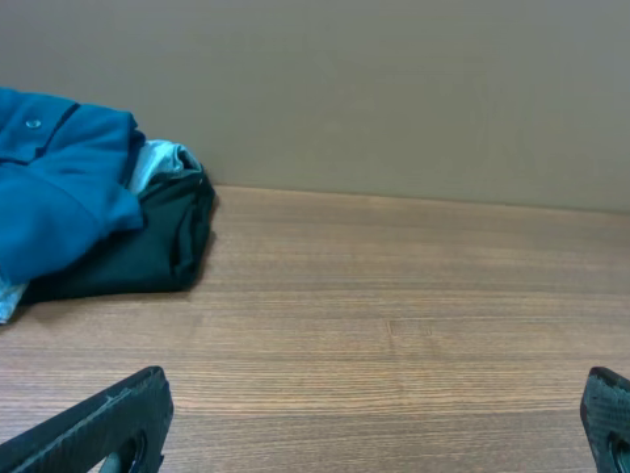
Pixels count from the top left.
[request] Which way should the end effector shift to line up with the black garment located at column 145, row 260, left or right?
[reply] Confirmed: left.
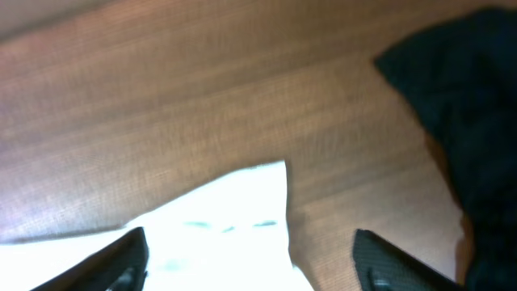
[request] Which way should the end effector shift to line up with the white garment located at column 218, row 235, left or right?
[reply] Confirmed: left.
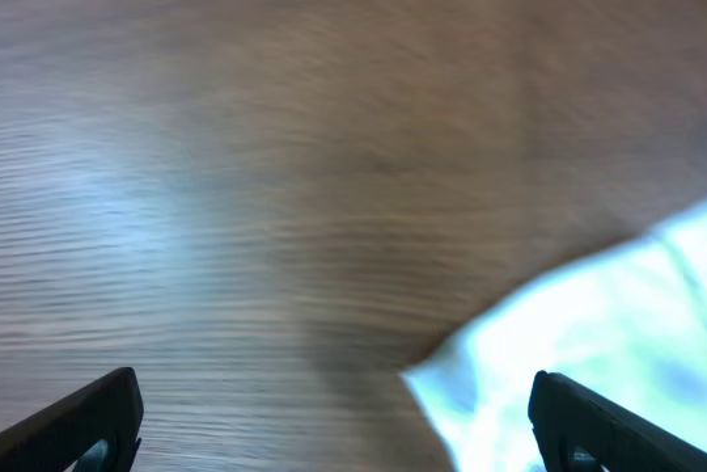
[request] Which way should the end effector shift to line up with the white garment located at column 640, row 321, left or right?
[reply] Confirmed: right.
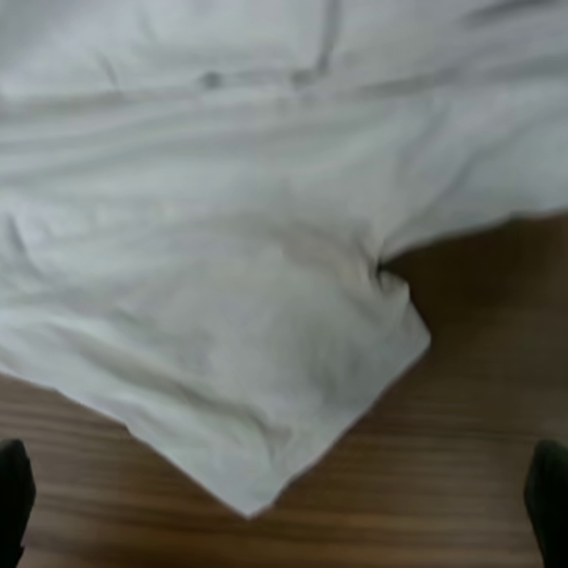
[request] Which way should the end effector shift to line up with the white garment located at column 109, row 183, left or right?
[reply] Confirmed: left.
